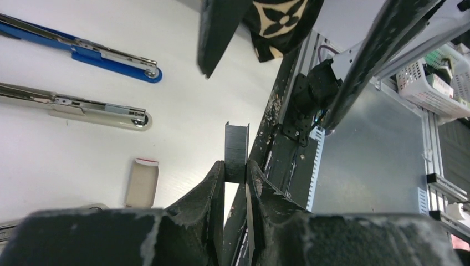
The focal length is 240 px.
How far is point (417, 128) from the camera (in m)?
0.79
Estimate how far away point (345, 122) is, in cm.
65.0
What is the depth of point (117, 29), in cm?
47.3
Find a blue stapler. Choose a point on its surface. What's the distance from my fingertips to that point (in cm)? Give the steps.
Where the fingertips would meet: pixel (235, 163), depth ≈ 14.9 cm
Blue stapler: pixel (136, 66), depth ≈ 43.7 cm
Ahead = object depth - fingertip depth = 43.7 - 14.9 = 28.8 cm
Right of the fingertips ≈ -18.7 cm
Down from the fingertips ≈ -14.1 cm
Distance = √(ahead² + right² + down²) = √(28.8² + (-18.7)² + (-14.1)²) = 37.1 cm
